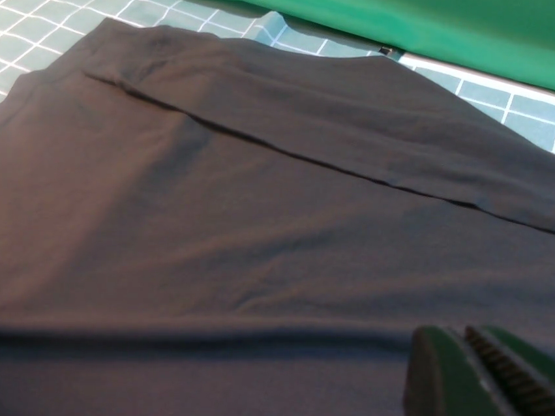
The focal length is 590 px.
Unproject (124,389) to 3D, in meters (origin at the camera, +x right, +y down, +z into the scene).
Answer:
(-0.099, 0.118, 0.379)

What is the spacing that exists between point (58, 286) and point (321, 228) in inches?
8.01

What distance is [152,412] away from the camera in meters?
0.370

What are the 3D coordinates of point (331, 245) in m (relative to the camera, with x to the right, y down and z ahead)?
(0.041, 0.029, 0.455)

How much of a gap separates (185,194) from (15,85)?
238mm

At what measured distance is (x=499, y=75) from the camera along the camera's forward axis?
0.598 metres

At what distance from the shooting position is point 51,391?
377mm

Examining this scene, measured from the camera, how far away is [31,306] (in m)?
0.414

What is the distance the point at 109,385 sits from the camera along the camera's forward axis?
1.250ft

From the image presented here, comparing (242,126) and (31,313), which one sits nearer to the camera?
(31,313)

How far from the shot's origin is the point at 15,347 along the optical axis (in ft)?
1.299

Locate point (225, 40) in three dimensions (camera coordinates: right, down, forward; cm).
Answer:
(-5.4, -17.5, 61.9)

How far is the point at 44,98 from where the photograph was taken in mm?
569

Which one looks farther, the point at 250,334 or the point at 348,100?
the point at 348,100

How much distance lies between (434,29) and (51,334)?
1.522 feet

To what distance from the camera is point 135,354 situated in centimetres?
39.4

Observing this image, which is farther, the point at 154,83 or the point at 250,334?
the point at 154,83

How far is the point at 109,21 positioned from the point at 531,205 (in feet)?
1.539

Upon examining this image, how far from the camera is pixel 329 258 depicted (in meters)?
0.448

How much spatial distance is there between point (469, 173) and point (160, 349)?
0.943 ft

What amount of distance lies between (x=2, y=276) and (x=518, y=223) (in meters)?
0.397
